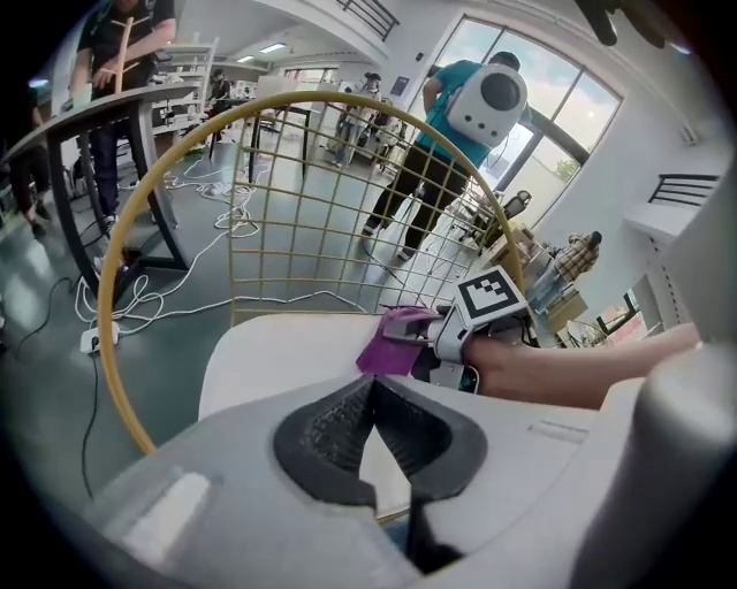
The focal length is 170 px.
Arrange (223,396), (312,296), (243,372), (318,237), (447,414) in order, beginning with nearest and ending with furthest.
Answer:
(447,414)
(223,396)
(243,372)
(312,296)
(318,237)

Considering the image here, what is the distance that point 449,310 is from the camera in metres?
0.18

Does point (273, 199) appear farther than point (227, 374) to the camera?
Yes

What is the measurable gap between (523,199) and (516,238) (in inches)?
32.84

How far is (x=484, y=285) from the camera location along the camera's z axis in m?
0.17

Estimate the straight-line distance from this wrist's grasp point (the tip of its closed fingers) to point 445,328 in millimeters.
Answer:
89

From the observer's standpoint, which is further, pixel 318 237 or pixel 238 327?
pixel 318 237

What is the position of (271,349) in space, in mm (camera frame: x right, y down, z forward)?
(-124, 73, 191)

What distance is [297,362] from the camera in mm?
202

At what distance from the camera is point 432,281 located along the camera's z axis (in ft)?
4.33

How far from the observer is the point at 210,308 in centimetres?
54.5

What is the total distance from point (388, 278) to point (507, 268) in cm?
225.8

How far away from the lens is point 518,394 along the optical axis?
12.5 centimetres

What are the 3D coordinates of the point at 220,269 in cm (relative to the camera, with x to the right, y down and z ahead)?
(-70.9, -9.8, 66.1)

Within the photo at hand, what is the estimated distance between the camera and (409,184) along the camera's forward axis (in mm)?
1082

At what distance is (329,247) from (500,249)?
2.53 m

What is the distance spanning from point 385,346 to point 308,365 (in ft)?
0.36

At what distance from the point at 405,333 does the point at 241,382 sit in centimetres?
20.1

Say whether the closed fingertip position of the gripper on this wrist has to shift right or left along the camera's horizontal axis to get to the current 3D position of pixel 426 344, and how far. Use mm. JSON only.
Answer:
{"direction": "right", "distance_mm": 58}

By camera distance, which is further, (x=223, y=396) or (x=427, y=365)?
(x=427, y=365)

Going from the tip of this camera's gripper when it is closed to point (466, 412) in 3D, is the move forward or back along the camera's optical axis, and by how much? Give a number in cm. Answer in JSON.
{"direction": "back", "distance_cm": 4.1}

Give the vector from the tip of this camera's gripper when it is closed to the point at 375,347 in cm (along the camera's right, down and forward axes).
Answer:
(-0.2, 3.3, 14.3)

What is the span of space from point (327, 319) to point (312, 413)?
197 millimetres

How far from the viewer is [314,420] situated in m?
0.07

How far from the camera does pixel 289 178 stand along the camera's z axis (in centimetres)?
150.2

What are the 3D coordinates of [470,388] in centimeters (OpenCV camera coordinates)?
(10.5, 10.5, 15.8)

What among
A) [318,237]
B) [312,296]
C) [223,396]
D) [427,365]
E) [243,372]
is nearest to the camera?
[223,396]
